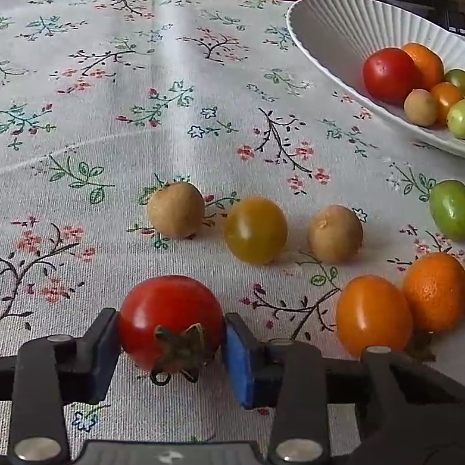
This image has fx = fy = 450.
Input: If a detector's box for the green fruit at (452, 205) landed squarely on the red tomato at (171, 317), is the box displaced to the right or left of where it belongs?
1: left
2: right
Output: 1
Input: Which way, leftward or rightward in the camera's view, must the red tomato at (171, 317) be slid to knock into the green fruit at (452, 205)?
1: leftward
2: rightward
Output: 2
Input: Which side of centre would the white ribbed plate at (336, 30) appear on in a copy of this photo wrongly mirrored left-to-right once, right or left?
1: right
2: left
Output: 2
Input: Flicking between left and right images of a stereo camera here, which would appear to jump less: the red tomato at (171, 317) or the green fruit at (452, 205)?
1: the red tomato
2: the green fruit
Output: 2
